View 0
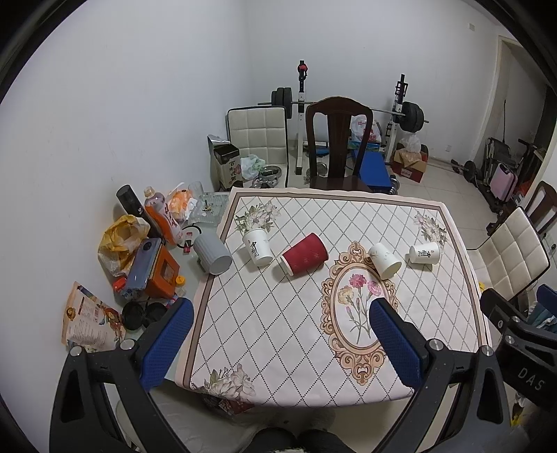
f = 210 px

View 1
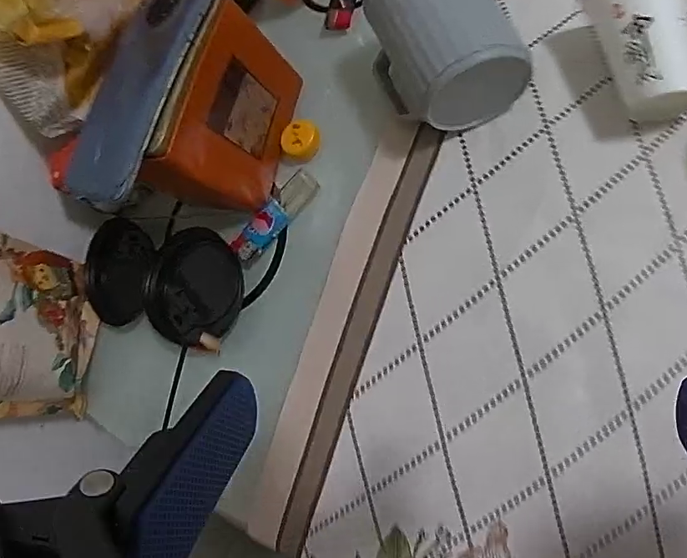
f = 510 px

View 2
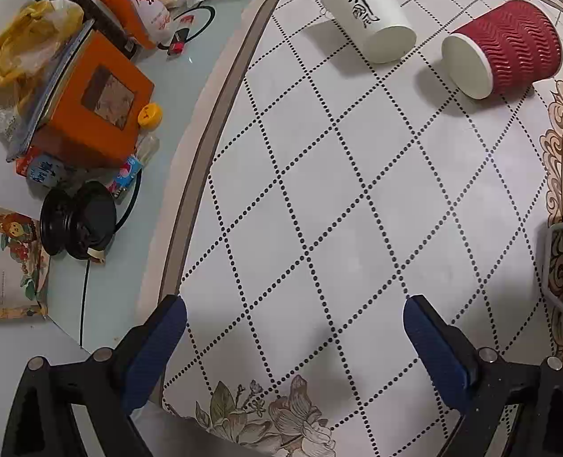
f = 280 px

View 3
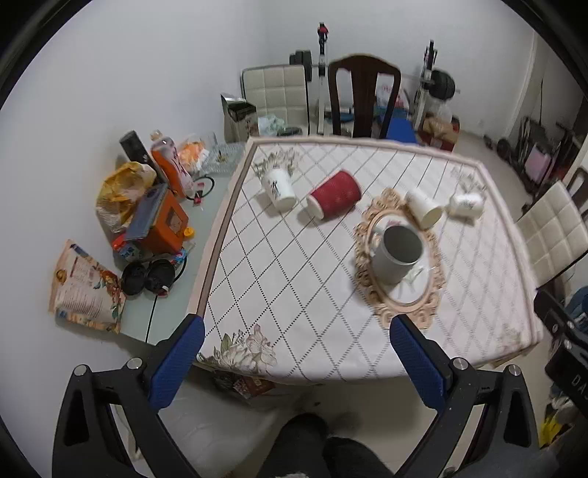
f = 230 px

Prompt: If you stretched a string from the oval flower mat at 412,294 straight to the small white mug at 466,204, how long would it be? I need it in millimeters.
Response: roughly 302 mm

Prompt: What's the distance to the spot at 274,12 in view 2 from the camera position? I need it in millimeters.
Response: roughly 256 mm

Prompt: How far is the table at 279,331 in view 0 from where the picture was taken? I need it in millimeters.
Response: roughly 483 mm

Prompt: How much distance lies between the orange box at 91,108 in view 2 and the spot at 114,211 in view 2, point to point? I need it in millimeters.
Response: roughly 113 mm

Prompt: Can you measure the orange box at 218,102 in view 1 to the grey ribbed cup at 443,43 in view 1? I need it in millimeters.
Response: roughly 147 mm

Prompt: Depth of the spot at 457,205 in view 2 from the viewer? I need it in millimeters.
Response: roughly 174 mm

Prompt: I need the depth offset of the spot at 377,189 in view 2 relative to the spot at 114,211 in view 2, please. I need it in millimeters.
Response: roughly -63 mm

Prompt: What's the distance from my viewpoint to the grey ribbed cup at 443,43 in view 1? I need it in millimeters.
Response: roughly 264 mm

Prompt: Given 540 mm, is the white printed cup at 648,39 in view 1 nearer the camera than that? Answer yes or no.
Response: yes

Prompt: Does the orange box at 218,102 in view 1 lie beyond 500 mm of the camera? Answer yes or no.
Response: no

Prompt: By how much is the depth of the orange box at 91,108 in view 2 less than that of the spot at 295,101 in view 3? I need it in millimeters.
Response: 995 mm

